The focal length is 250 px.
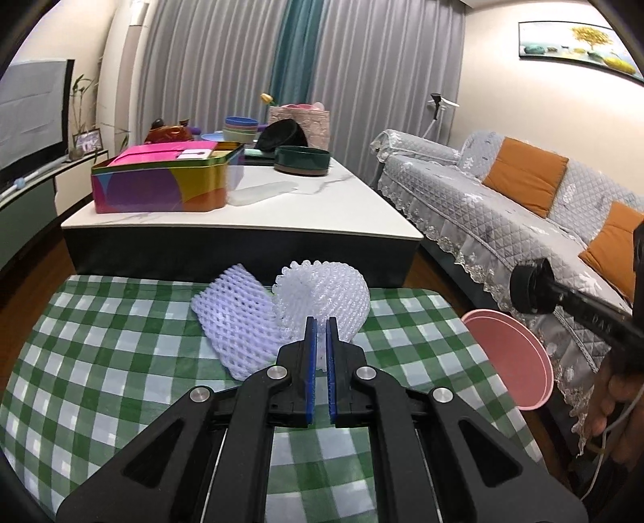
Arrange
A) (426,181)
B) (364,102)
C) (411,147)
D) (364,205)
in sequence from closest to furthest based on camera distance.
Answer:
(364,205) → (426,181) → (411,147) → (364,102)

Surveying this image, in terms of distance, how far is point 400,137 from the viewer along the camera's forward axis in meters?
1.545

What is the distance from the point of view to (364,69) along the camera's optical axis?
5.414 feet

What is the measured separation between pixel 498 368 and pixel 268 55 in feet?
7.690

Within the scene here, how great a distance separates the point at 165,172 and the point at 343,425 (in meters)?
0.347

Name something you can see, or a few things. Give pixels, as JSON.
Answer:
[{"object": "white foam fruit net", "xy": [326, 298]}, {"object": "green-checked table", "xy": [101, 362]}]

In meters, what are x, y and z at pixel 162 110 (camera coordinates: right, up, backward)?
(-1.369, 1.294, -1.485)

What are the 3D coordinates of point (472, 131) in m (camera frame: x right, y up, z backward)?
(1.332, 1.166, -1.680)

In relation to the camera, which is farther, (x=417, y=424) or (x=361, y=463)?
(x=361, y=463)

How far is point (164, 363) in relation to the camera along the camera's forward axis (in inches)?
8.52

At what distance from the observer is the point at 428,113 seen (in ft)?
6.239

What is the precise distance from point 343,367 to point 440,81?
269.9cm

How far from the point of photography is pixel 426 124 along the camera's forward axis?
6.416ft

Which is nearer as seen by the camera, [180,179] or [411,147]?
[180,179]

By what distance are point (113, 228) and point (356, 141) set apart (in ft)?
6.985

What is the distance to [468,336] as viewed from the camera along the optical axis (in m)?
0.321

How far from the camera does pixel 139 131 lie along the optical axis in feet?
4.852

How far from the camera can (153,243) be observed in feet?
0.934
